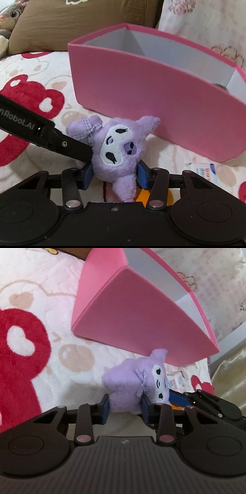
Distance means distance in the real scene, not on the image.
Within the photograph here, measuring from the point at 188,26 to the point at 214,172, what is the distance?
1.009 feet

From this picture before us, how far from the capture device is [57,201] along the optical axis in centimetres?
13.0

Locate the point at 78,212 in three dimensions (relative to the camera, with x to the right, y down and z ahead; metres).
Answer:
(-0.019, 0.038, 0.050)

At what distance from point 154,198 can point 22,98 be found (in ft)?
1.013

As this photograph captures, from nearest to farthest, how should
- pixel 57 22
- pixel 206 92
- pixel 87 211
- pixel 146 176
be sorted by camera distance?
pixel 87 211
pixel 146 176
pixel 206 92
pixel 57 22

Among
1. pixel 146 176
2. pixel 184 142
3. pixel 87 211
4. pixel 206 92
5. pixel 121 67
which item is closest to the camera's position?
pixel 87 211

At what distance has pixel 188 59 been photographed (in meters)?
0.282

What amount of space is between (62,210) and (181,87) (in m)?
0.146

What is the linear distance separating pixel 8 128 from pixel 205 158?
0.242 m

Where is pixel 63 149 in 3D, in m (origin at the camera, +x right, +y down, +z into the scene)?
(-0.049, 0.021, 0.107)

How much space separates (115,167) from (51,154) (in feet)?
0.346

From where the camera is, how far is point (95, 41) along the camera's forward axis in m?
0.210

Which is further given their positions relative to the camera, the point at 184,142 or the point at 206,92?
the point at 184,142

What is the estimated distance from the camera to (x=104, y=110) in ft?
0.719

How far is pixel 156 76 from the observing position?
14.2 centimetres

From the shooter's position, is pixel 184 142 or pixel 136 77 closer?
pixel 136 77

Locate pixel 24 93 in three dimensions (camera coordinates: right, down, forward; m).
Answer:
(-0.220, -0.069, 0.255)

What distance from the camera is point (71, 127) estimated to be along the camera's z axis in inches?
5.50

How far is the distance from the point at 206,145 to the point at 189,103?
7.5cm

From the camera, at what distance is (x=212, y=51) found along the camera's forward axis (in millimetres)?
241

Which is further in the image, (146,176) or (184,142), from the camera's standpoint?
(184,142)

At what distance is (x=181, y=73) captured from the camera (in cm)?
12.7

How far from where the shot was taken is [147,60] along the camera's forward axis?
133mm
